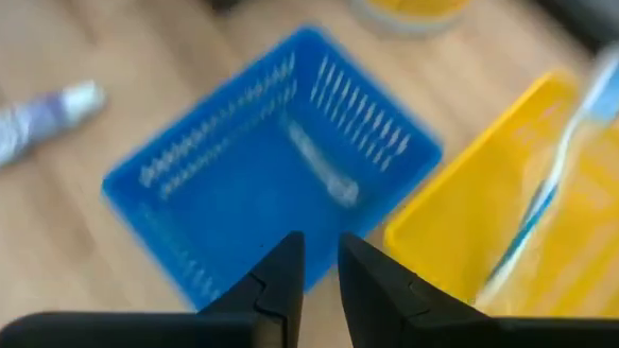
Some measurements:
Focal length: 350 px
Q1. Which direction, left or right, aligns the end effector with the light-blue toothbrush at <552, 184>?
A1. Right.

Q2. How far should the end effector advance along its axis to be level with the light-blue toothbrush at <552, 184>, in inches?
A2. Roughly 3.4 inches.

